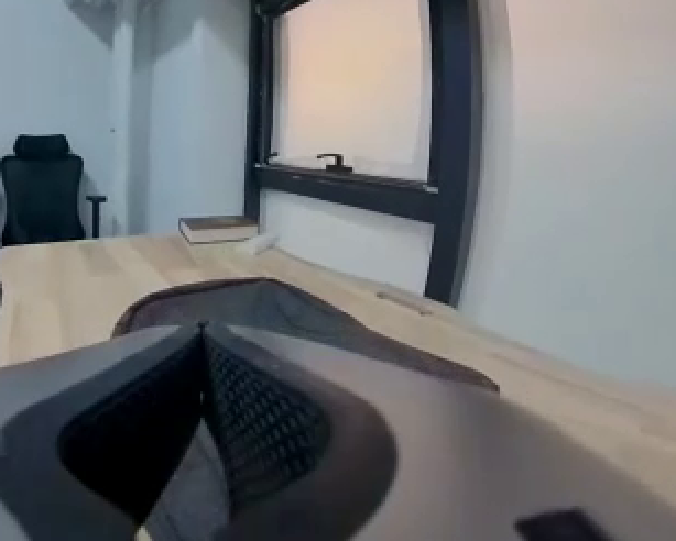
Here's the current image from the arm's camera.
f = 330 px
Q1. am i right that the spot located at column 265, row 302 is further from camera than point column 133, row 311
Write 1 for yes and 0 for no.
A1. 1

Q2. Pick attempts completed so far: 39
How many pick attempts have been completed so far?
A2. So far, 39 pick attempts have been completed.

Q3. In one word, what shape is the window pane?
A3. Rectangular

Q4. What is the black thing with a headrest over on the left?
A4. An office chair

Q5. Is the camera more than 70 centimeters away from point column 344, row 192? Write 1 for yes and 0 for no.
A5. 1

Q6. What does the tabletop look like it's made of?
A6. It seems to be made of light-coloured wood.

